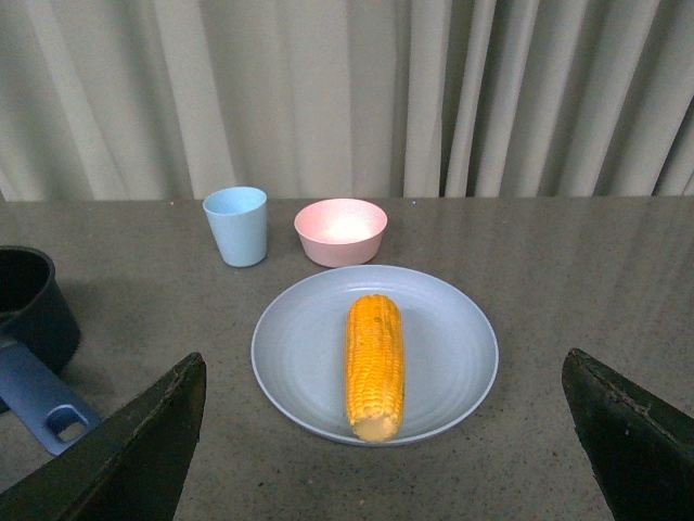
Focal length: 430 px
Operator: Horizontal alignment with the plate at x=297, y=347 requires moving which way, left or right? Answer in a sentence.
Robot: The answer is left.
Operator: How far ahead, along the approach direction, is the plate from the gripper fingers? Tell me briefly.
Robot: 0.249m more.
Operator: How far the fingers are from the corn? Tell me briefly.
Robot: 0.253m, roughly.
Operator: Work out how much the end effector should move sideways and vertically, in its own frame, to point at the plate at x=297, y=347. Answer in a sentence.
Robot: Go 0.057m left and 0.211m down.
